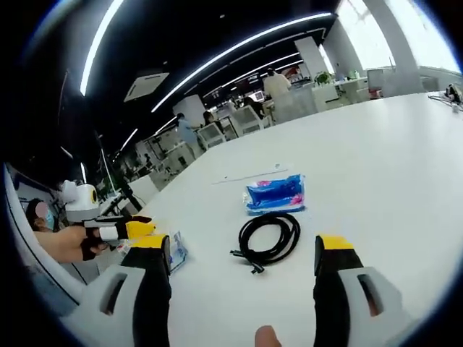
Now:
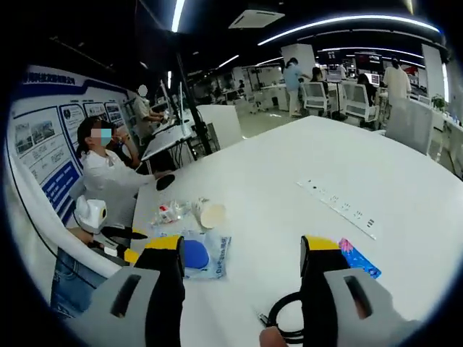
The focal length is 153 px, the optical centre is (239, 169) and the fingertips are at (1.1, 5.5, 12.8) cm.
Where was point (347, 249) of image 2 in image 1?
[266, 184]
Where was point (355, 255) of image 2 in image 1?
[275, 182]
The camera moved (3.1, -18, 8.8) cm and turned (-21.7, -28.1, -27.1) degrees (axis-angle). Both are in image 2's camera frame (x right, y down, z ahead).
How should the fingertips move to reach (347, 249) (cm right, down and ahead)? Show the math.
Same point in image 1: (266, 184)
Lens distortion: too large to triangulate
Depth ≈ 21.4 cm
Right of the camera ≈ 21.3 cm
Down from the camera ≈ 15.8 cm
From the fingertips = (right, down, depth) - fingertips = (21.3, 15.8, 21.4) - (1.1, 5.5, 12.8) = (20.2, 10.3, 8.6) cm
Between the fingers? no
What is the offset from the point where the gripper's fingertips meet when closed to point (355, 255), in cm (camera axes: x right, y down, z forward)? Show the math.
Same point in image 1: (275, 182)
Lens distortion: too large to triangulate
Depth ≈ 19.5 cm
Right of the camera ≈ 22.5 cm
Down from the camera ≈ 16.8 cm
From the fingertips = (right, down, depth) - fingertips = (22.5, 16.8, 19.5) - (1.1, 5.5, 12.8) = (21.4, 11.3, 6.7) cm
Between the fingers? no
